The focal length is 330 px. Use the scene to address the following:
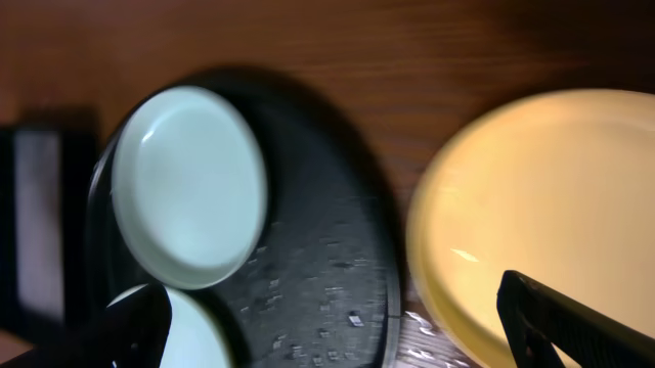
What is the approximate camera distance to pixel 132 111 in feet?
1.108

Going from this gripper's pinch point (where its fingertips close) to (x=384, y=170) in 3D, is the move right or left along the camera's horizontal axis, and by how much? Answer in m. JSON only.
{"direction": "right", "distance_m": 0.046}

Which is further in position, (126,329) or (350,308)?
(350,308)

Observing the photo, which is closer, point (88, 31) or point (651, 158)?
point (651, 158)

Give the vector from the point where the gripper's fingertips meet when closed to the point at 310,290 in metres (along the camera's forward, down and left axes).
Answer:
(0.188, 0.057, 0.012)

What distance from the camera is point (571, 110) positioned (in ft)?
0.645

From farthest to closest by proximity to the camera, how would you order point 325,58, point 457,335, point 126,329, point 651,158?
1. point 325,58
2. point 457,335
3. point 651,158
4. point 126,329

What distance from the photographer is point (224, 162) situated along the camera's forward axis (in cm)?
31.1

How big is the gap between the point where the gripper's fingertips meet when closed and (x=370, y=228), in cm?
16.4

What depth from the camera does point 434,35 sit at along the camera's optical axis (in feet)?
0.762

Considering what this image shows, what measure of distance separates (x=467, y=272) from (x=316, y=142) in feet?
0.486

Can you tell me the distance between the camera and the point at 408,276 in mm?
249

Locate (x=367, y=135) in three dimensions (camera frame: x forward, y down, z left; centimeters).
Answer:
(25.7, -3.6, -3.3)

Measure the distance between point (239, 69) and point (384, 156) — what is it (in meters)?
0.158

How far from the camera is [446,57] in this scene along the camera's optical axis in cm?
23.0

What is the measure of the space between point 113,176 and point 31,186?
18.7cm

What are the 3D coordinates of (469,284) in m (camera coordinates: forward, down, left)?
(0.229, 0.071, -0.100)

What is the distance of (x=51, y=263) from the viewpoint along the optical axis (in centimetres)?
40.8

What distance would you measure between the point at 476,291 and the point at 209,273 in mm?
237

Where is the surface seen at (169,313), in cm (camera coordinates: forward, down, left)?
(9.6, 3.8, 4.5)

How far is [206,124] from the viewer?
31.7cm

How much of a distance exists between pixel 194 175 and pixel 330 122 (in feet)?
0.497

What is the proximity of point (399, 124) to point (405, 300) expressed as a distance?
0.132 m

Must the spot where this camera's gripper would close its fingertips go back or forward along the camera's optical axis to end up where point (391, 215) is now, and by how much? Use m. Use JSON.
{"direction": "forward", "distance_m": 0.157}

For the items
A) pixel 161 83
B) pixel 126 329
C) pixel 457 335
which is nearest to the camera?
pixel 126 329

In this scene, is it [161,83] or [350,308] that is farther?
[161,83]

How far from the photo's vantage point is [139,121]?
336 millimetres
